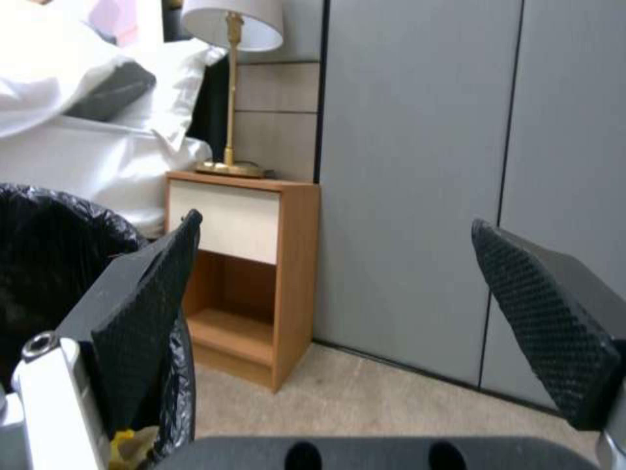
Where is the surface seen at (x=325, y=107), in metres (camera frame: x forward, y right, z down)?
(1.028, 0.036, -0.313)

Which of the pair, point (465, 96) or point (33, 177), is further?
point (465, 96)

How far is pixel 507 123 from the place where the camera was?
84.6cm

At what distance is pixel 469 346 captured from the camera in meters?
0.930

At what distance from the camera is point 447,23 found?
0.876 metres

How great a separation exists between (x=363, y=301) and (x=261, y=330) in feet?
1.086

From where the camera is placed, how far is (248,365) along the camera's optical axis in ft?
2.864

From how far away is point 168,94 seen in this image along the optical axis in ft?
3.254

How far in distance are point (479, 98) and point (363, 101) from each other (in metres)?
0.323

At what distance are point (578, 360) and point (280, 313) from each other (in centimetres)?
77.8

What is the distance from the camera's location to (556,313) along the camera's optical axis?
8.2cm

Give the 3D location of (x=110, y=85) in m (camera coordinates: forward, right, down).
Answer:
(0.842, -0.541, -0.304)

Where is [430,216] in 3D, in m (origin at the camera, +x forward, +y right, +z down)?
(0.940, 0.342, -0.046)

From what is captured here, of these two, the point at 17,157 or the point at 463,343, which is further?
the point at 463,343

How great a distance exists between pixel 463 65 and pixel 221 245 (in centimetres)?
75.5

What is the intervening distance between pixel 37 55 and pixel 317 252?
78.4cm

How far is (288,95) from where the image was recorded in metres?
1.064

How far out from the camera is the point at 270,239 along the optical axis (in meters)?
0.795

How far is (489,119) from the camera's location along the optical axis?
86.1 cm

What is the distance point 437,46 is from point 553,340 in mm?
957
